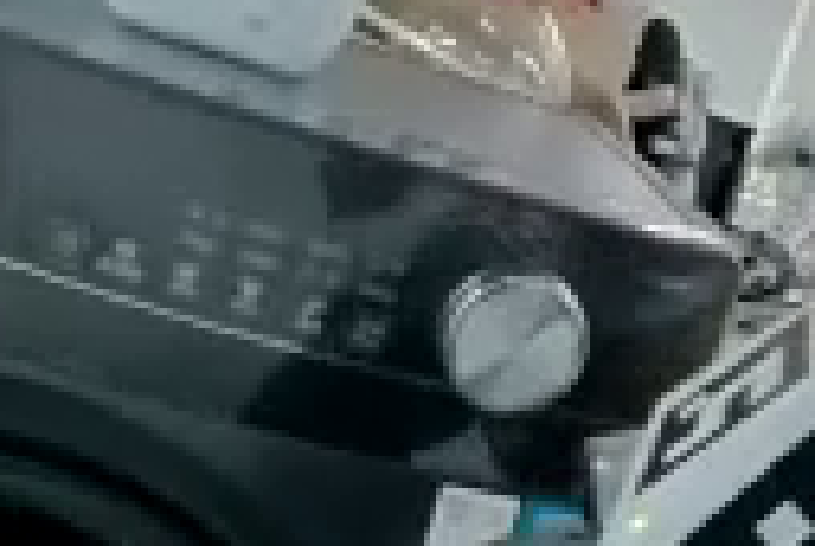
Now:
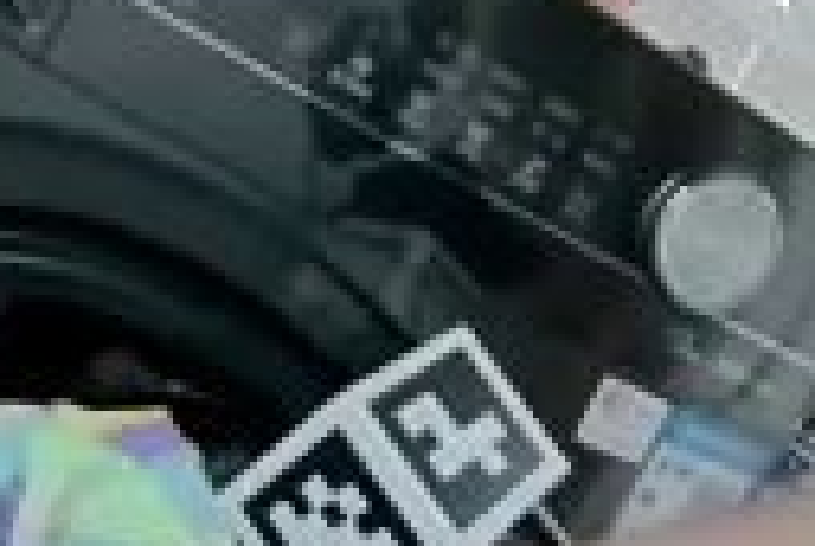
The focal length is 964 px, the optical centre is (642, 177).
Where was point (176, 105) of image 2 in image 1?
out of view
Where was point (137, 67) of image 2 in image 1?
out of view
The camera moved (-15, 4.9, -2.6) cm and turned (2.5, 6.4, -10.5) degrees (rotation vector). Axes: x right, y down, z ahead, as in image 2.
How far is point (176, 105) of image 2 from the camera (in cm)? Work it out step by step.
Same point in image 1: out of view, so can't triangulate
Estimated depth ~ 36.5 cm
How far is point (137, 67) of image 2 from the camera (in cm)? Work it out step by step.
Same point in image 1: out of view, so can't triangulate
Estimated depth ~ 35.9 cm
